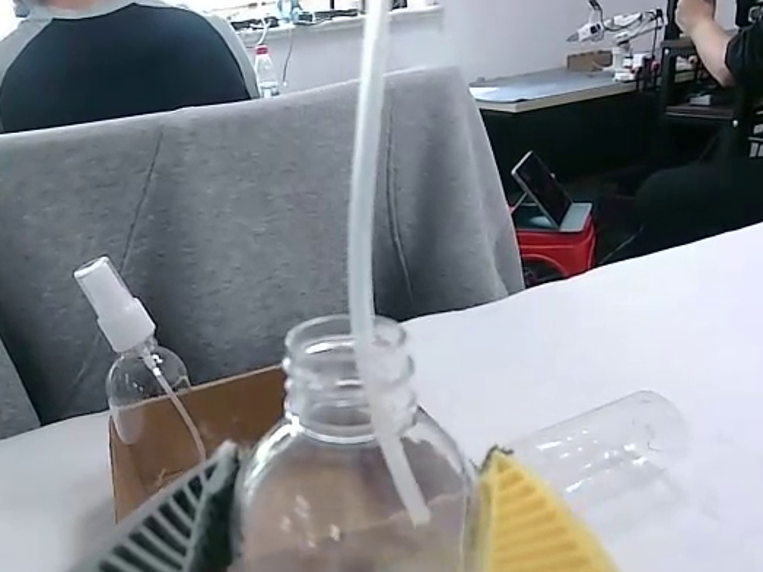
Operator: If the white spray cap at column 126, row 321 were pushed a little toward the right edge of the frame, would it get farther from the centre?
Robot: no
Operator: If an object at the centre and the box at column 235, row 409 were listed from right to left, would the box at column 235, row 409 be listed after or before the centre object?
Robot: after
